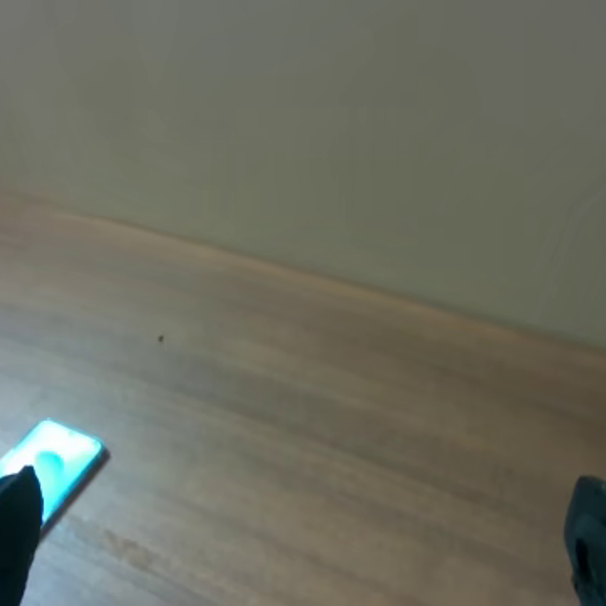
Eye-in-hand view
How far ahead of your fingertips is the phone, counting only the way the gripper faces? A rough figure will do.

~293mm

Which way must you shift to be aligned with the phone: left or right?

left

